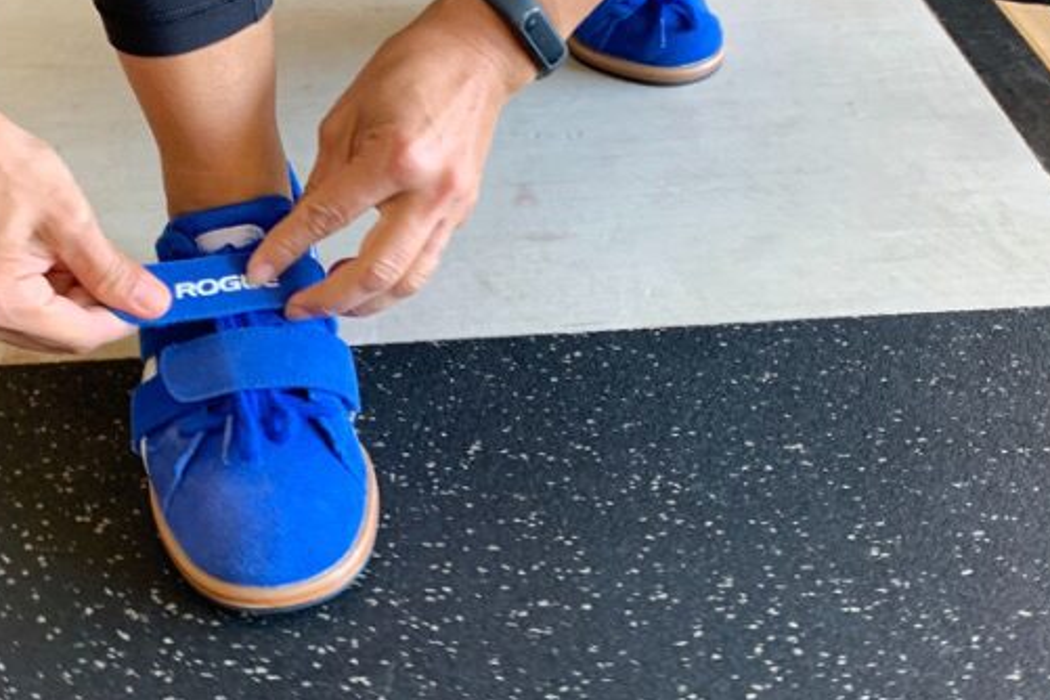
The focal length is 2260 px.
(1) Need depth of the blue weightlifting shoe at [250, 424] from the camera. (in centimetres) Answer in JSON.
Solution: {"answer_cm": 102.7}
(2) Need depth of the black smartwatch from the camera. (in centimetres) Answer in JSON.
Solution: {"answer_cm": 93.5}
(3) Need depth of point [778, 183] from the camera. (in centimetres) Answer in JSON.
Solution: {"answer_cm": 126.8}
(4) Need depth of point [42, 608] from the camera. (in centimetres) Answer in JSON.
Solution: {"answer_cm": 103.4}
(5) Need depth of point [372, 9] from the camera. (in centimetres) Answer in JSON.
Solution: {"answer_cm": 140.5}
(6) Need depth of point [881, 239] from the camera. (in centimetres) Answer in JSON.
Solution: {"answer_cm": 122.7}
